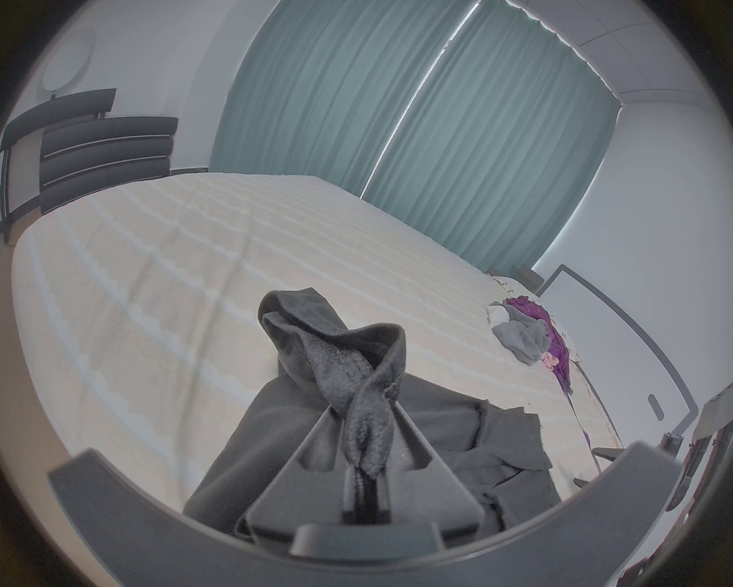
From the point at 252,198, how far is the point at 365,118 (millimeters)? Answer in a sentence. Answer: The straight-line distance between the point at 252,198 and the point at 365,118 is 1329 millimetres.
Looking at this photo, what's the depth of the point at 239,151 (millimeters)? Answer in a sentence. Answer: Looking through the camera, the point at 239,151 is about 1423 millimetres away.
Say which is nearer to the lens: the point at 447,350 or the point at 520,325. Answer in a sentence. Answer: Between the point at 520,325 and the point at 447,350, the nearer to the camera turns out to be the point at 447,350.
how far is the point at 520,325 from the point at 239,151 in real life
(Unit: millimeters) Answer in a sentence. Answer: The distance from the point at 239,151 to the point at 520,325 is 2388 millimetres.
depth from camera for the point at 189,367
(Unit: millimeters) Answer in a sentence. Answer: The range from the camera to the point at 189,367 is 129 millimetres.
whats closer to the camera the point at 365,118 or the point at 252,198
Answer in a sentence. Answer: Weighing the point at 365,118 against the point at 252,198 for camera distance, the nearer is the point at 252,198.
